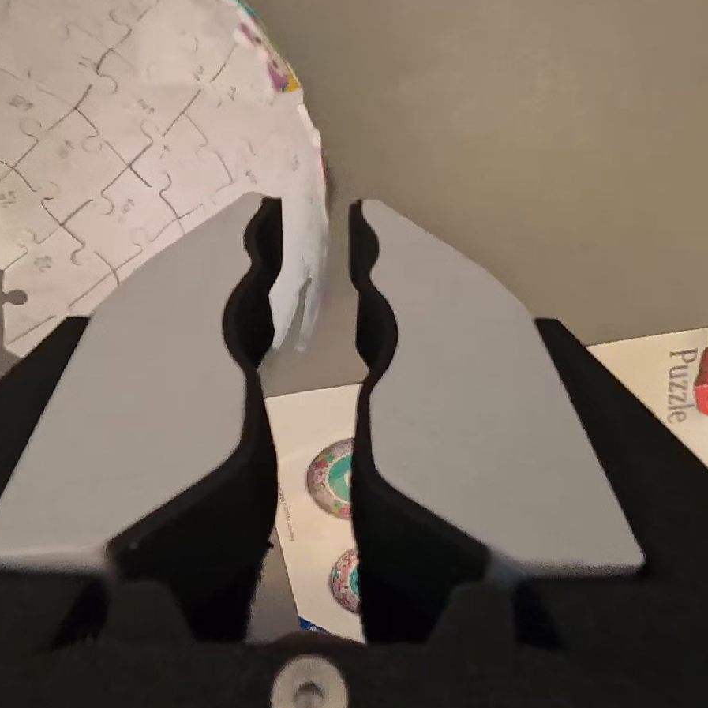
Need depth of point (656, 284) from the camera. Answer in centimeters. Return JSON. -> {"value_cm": 24.2}
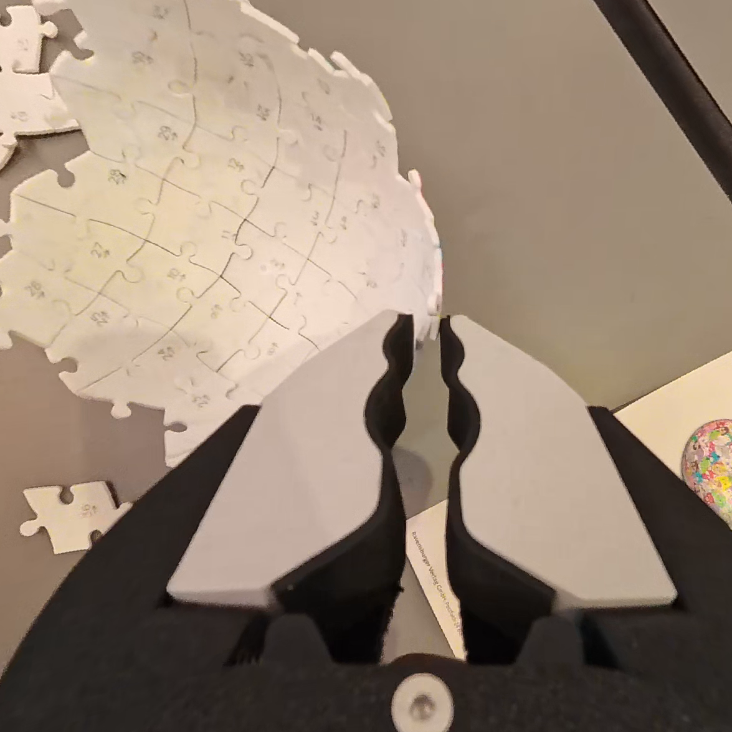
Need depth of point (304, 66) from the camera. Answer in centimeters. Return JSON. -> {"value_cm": 14.0}
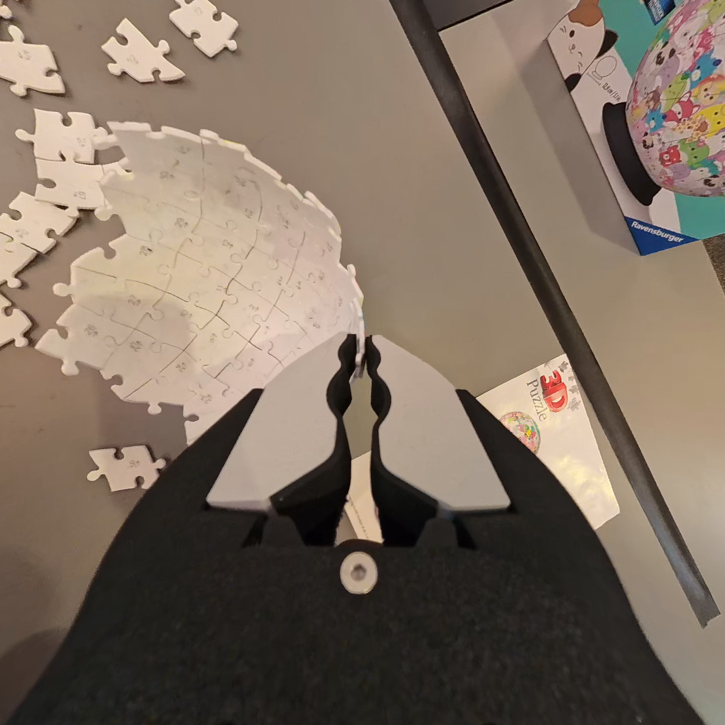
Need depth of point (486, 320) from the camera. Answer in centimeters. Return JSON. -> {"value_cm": 23.2}
